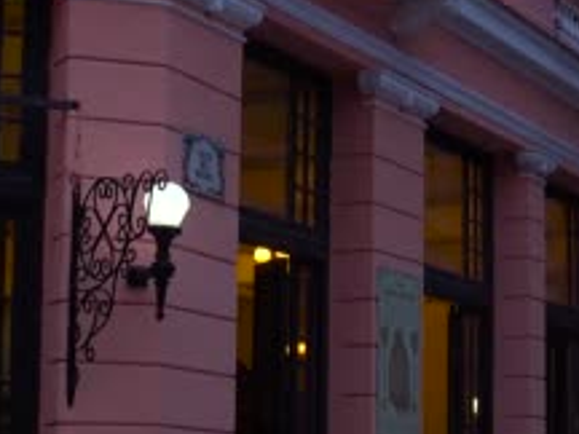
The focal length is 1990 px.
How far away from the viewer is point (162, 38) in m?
13.2

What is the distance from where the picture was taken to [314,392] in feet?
51.2

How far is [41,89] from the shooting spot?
43.4 ft

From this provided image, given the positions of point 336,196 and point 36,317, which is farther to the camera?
point 336,196

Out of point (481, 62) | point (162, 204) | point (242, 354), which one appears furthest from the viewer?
point (481, 62)

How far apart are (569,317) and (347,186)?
5557 millimetres

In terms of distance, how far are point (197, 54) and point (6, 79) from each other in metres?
1.27

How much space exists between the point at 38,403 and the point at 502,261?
23.8 feet

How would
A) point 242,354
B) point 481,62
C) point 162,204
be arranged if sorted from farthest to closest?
point 481,62 > point 242,354 > point 162,204

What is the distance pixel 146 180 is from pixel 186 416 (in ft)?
5.15

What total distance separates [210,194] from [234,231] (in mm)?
415

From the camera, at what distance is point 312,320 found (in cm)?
1565

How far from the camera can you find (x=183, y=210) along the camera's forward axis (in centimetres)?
1253

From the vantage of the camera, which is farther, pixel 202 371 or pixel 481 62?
pixel 481 62

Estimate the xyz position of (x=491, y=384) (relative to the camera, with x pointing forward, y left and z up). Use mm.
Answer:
(18819, -1919, -1593)

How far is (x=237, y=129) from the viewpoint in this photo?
14.0 m

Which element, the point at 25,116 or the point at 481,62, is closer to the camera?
the point at 25,116

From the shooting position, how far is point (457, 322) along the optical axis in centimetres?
1848

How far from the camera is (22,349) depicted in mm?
13019

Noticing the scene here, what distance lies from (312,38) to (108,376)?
141 inches

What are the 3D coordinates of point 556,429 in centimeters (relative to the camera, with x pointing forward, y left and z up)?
(2037, -275, -220)

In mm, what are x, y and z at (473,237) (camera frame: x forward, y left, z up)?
(18919, -1748, -191)

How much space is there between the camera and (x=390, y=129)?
16206mm
